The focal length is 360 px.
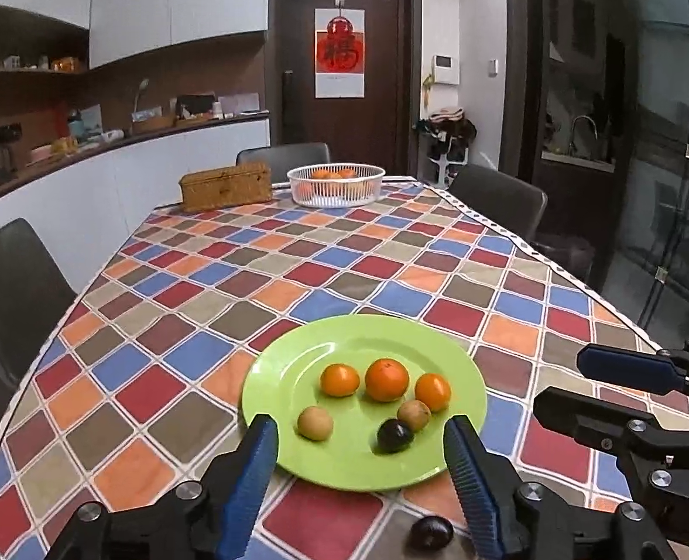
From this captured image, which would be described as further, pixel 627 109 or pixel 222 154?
pixel 222 154

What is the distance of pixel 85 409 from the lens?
11.67 inches

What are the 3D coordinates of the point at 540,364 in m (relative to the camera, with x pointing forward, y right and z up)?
(0.348, 0.216, -0.088)

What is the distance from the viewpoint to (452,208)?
0.879 metres

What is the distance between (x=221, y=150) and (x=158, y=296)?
1.539m

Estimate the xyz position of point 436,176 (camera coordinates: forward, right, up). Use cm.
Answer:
(218.7, 57.8, 67.3)

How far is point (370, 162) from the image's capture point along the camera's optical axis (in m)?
2.466

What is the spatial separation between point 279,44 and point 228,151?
872 mm

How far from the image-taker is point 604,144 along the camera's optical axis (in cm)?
235.2

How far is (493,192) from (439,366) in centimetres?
63.6

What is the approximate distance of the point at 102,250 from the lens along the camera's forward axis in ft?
4.737

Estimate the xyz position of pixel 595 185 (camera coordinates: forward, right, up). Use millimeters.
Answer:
(2013, 1722, 727)

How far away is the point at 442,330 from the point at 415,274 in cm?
14.7

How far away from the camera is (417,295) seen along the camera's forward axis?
48.5 centimetres

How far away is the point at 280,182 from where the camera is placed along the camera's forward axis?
124.7 cm

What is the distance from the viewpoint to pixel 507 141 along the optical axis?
175.5 centimetres

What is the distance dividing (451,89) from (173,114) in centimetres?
175.1

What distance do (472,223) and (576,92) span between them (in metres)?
2.496

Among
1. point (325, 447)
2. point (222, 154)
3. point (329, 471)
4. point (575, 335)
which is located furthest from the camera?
point (222, 154)

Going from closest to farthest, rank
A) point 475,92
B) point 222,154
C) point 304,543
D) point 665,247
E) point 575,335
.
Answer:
point 304,543
point 575,335
point 665,247
point 222,154
point 475,92

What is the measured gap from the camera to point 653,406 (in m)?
0.270

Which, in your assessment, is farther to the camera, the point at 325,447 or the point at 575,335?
the point at 575,335

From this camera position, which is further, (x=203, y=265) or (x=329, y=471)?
(x=203, y=265)
